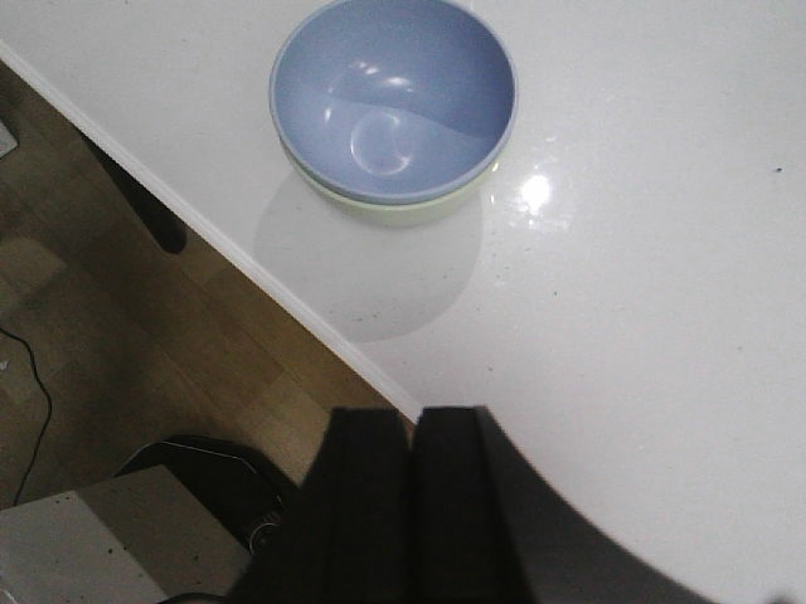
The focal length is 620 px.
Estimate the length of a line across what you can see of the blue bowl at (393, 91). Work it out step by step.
Actual size ≈ 13.2 cm
Edge pixels: (271, 102), (514, 102)
Size in pixels = 514 - 271 = 243 px
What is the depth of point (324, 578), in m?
0.072
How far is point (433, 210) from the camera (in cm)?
33.5
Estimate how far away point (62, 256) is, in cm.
126.0
